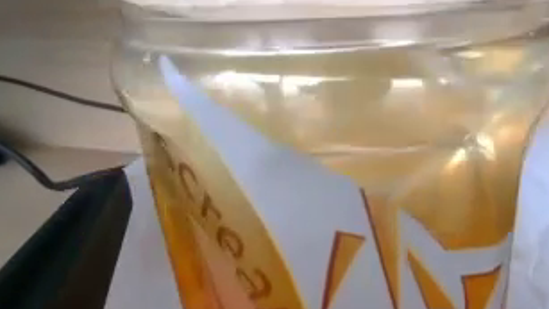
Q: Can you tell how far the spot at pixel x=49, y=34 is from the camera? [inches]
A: 18 in
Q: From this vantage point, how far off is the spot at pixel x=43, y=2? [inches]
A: 17 in
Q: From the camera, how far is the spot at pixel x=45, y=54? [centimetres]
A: 46 cm
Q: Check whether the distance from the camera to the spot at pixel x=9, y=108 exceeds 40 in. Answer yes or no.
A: no
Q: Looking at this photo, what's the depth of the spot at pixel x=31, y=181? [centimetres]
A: 45 cm
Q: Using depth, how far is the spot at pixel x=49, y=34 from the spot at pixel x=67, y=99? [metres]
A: 0.05 m
